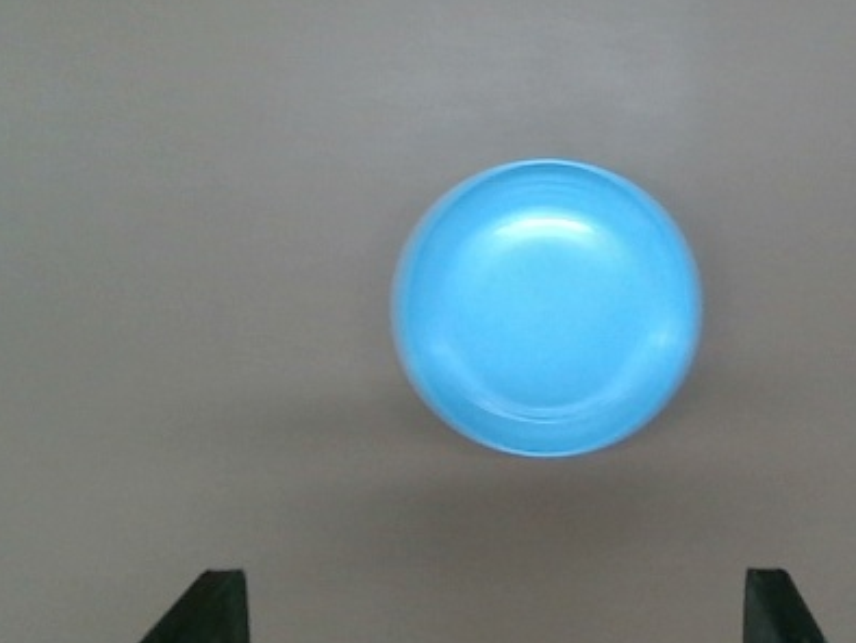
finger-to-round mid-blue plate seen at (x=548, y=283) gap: 0.412 m
